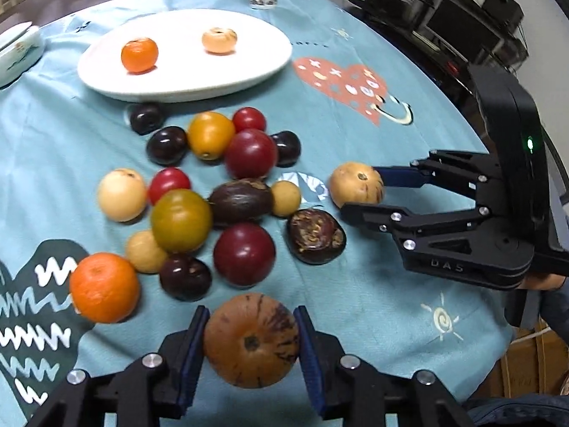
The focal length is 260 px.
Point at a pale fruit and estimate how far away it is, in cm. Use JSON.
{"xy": [121, 191], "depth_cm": 15.3}
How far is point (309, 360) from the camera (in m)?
0.085
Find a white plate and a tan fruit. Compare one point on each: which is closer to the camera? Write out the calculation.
White plate: at (185, 74), depth ≈ 23.8 cm
Tan fruit: at (286, 193), depth ≈ 17.8 cm
Depths: 17.8 < 23.8
Closer to the camera: tan fruit
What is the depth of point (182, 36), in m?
0.273
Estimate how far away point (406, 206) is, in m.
0.219
